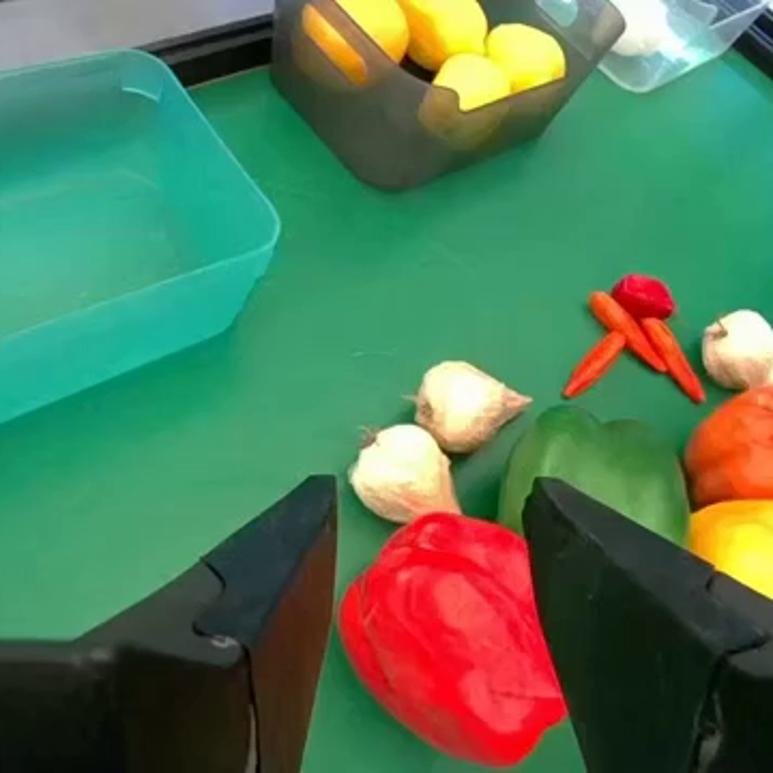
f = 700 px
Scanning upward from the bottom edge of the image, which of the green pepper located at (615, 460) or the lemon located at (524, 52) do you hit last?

the lemon

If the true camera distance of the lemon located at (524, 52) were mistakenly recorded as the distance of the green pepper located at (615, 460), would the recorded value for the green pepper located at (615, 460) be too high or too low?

too high

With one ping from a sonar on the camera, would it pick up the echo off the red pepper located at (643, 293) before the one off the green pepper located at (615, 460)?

no

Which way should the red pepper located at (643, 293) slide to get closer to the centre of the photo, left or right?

left

